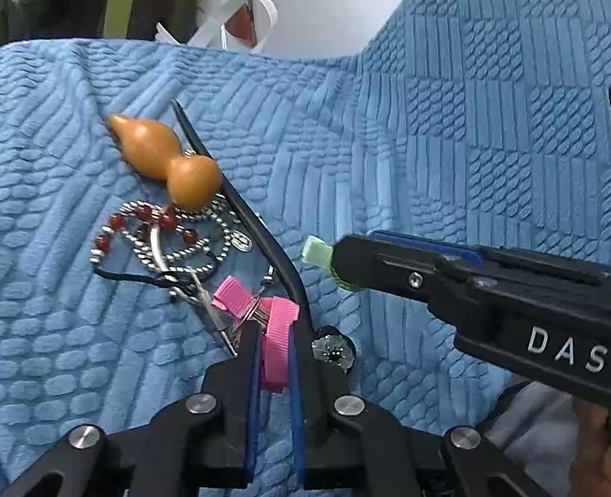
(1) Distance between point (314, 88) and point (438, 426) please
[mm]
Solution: roughly 292 mm
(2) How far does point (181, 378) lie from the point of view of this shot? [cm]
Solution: roughly 14.1 cm
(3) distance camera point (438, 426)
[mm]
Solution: roughly 193 mm
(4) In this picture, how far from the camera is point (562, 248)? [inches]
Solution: roughly 10.2 in
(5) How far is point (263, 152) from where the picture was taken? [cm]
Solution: roughly 24.4 cm
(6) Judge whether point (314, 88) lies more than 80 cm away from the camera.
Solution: no
